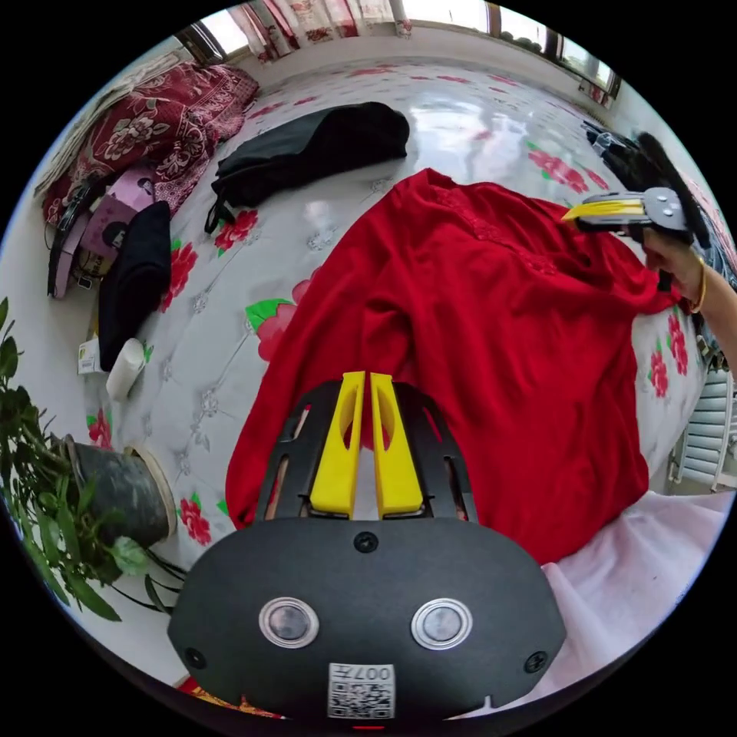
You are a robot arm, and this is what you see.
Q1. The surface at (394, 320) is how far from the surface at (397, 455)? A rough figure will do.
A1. 5 inches

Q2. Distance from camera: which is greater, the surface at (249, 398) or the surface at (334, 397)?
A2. the surface at (249, 398)

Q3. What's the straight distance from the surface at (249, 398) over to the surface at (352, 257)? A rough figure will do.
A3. 7 inches

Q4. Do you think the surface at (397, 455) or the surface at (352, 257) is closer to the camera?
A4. the surface at (397, 455)

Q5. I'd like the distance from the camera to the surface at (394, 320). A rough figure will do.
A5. 7 inches

